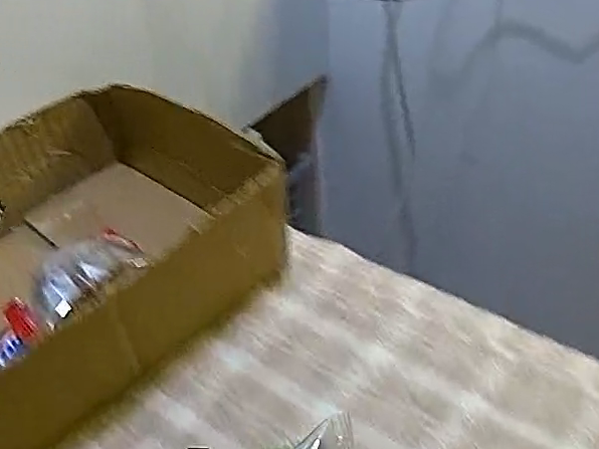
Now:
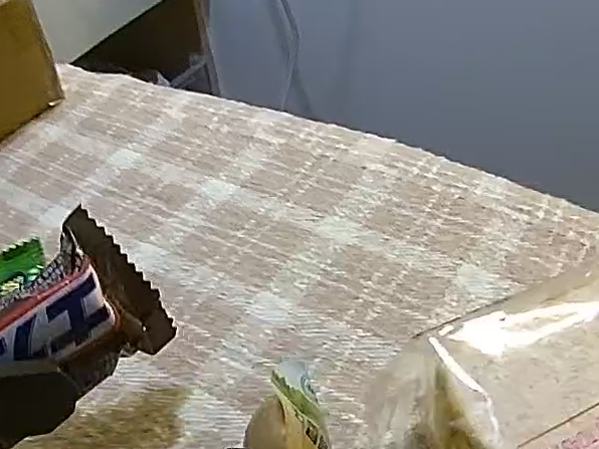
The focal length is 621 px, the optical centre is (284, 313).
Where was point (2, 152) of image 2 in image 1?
[239, 320]
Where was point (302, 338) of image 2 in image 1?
out of view
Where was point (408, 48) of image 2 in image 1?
[518, 179]
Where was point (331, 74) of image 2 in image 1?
[437, 191]
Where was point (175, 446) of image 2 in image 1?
out of view
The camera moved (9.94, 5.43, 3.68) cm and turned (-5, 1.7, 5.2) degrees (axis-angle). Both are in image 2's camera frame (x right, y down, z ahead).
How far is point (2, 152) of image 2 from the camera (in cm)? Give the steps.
In image 1: (239, 320)
Lens distortion: too large to triangulate
Depth by eye ≈ 25.9 cm
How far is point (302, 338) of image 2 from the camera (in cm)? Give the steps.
In image 1: out of view, so can't triangulate
Depth by eye ≈ 18.0 cm
